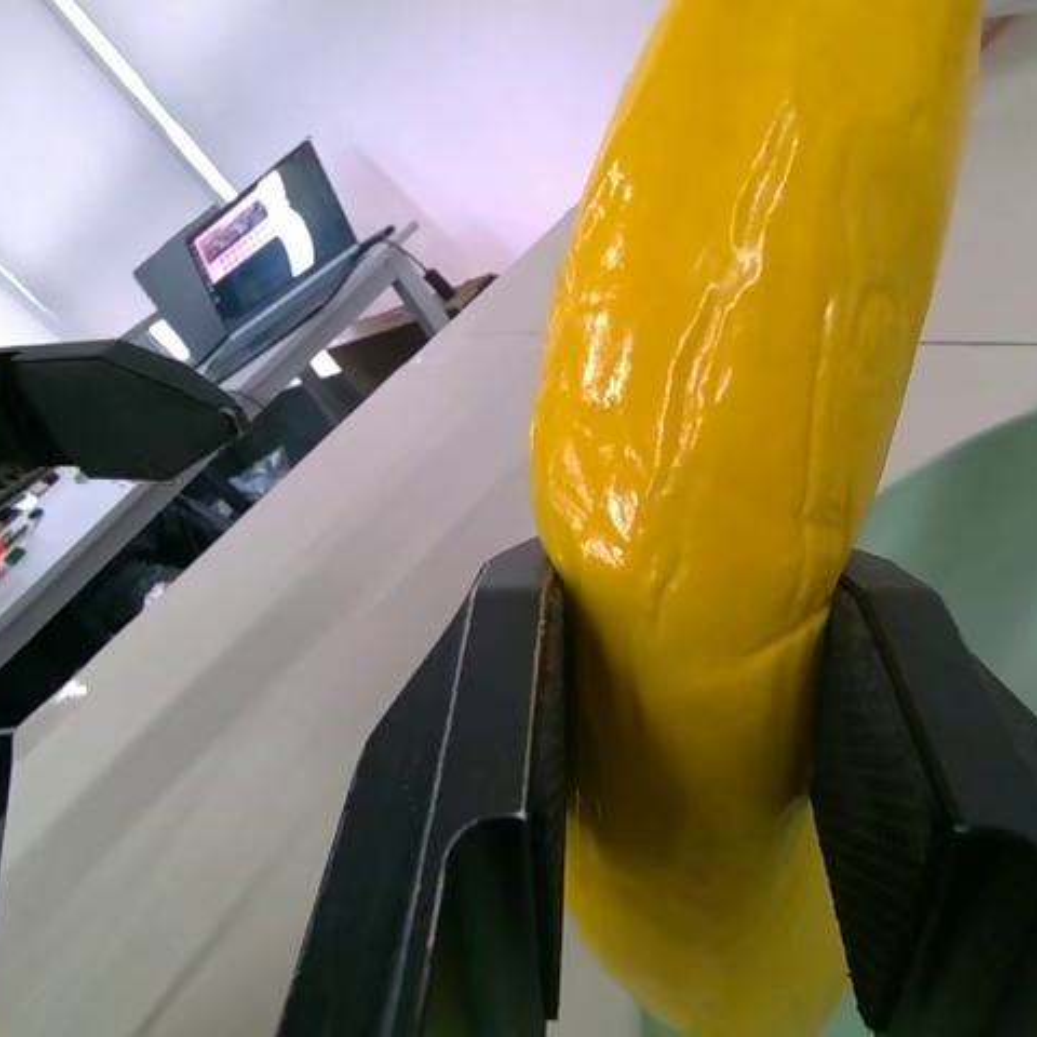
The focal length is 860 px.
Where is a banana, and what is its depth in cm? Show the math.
Location: (737, 543)
Endpoints: (531, 475), (861, 522)
Apparent size = √((861 − 531)² + (522 − 475)²) = 333 px
True size ≈ 2.9 cm
Depth = focal length × true size / apparent size = 860 × 2.9 / 333 = 7.5 cm
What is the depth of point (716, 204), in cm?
6.8
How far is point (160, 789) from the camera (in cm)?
41.3
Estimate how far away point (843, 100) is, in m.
0.066
